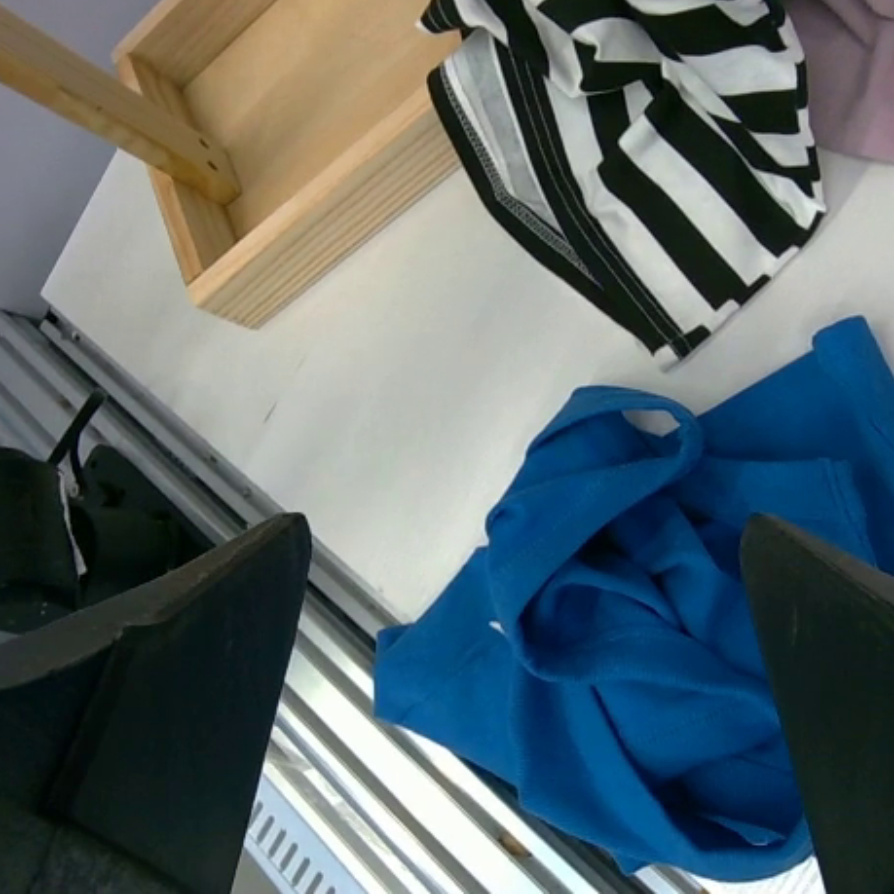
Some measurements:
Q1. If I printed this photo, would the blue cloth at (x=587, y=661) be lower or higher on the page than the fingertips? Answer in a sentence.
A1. The blue cloth at (x=587, y=661) is lower in the photo.

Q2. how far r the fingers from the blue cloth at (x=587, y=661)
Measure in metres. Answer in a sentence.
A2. The distance separating the blue cloth at (x=587, y=661) from the fingertips is 0.163 m.

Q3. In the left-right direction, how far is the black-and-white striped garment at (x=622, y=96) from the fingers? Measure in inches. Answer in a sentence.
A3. Taken left-right from the claw, the black-and-white striped garment at (x=622, y=96) is located 2.0 in right.

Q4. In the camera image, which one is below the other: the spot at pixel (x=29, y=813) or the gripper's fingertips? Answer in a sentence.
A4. In the camera image, the spot at pixel (x=29, y=813) is below the gripper's fingertips.

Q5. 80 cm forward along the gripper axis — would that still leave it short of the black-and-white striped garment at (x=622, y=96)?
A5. no

